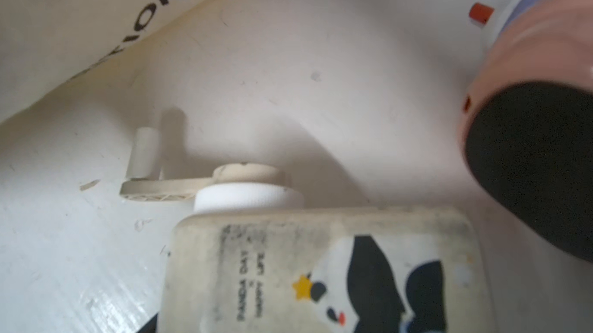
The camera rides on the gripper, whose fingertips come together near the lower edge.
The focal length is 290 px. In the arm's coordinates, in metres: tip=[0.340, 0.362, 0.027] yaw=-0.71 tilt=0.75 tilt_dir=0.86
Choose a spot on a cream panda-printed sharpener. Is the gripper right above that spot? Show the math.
Cream panda-printed sharpener: at (327, 313)
Spot straight below the gripper: (313, 324)
Gap right in the picture ~ 0.002 m
Gap up in the picture ~ 0.010 m
Picture right, in the arm's axes = (cos(yaw), sin(yaw)) = (cos(-0.71), sin(-0.71)) = (0.758, -0.652)
Picture up, in the arm's axes = (-sin(yaw), cos(yaw)) = (0.652, 0.758)
Move = gap right * picture right + gap up * picture up = 0.002 * (0.758, -0.652) + 0.010 * (0.652, 0.758) = (0.008, 0.006) m
Goal = tip + move = (0.340, 0.362) + (0.008, 0.006) = (0.348, 0.368) m
Length of the move = sqrt(0.008**2 + 0.006**2) = 0.010 m
Lined up (within 0.02 m)? 0.010 < 0.02, so yes
